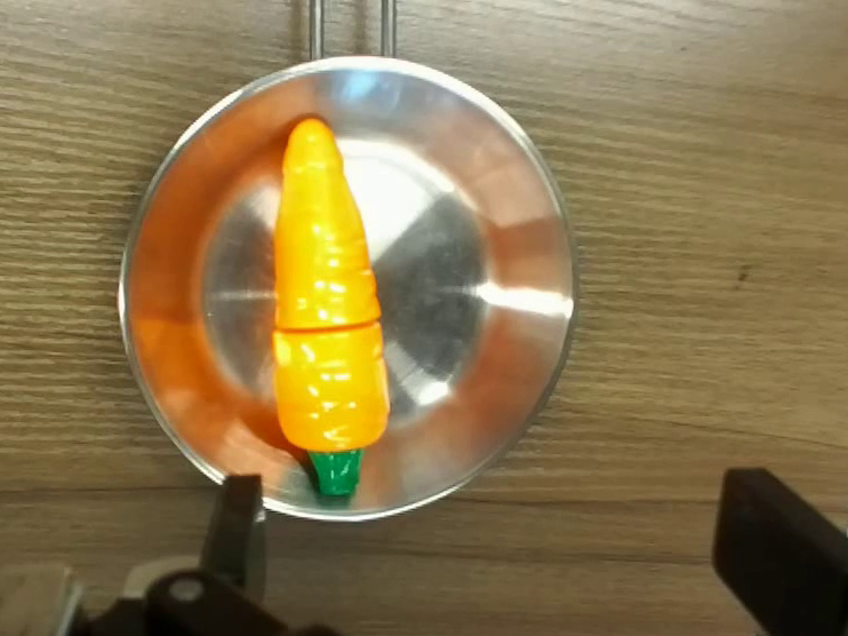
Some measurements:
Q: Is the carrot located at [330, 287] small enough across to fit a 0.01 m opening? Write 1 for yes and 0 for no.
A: 0
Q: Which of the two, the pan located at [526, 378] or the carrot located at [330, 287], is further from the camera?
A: pan
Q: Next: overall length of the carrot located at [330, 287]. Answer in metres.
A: 0.117
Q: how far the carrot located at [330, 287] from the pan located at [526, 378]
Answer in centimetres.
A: 7.8
